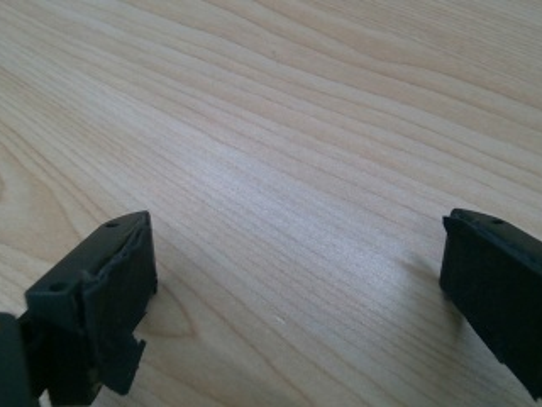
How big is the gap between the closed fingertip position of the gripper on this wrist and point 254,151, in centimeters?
3.0

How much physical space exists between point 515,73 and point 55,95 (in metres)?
0.177

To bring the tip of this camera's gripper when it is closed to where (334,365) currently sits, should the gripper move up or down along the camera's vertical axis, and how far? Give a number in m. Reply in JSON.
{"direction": "down", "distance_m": 0.035}

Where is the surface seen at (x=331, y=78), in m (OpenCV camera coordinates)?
(0.023, -0.048, 0.141)

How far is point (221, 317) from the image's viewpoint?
0.099 metres

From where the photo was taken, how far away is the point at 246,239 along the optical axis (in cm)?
10.9

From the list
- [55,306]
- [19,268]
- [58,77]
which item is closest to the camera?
[55,306]

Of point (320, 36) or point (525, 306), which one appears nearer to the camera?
point (525, 306)

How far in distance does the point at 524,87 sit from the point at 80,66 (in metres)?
0.172

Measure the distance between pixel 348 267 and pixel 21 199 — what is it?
0.104 meters

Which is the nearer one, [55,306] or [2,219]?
[55,306]

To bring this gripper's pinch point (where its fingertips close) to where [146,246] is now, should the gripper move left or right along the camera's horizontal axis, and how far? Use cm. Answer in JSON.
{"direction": "left", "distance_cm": 3.6}

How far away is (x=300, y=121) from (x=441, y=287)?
2.76 inches

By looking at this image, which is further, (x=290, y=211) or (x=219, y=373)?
(x=290, y=211)

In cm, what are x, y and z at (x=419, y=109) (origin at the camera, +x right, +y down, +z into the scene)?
(5.4, -3.4, 13.4)

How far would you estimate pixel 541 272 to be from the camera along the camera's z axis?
0.199 feet

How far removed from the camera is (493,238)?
0.072 meters

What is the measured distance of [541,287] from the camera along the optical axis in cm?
6.0

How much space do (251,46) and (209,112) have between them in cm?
3.8

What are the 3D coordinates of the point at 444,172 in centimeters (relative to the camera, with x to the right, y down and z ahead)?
(5.7, -1.0, 12.1)

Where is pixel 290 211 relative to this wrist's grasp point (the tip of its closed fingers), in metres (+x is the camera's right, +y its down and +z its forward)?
(-0.002, -0.004, 0.002)

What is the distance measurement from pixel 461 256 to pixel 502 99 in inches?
3.46

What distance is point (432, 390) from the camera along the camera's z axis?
3.60 inches

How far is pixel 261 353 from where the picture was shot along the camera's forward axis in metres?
0.095

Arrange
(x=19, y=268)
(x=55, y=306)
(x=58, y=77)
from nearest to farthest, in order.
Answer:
(x=55, y=306) < (x=19, y=268) < (x=58, y=77)

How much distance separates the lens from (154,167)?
0.398 feet

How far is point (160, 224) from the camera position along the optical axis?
0.366ft
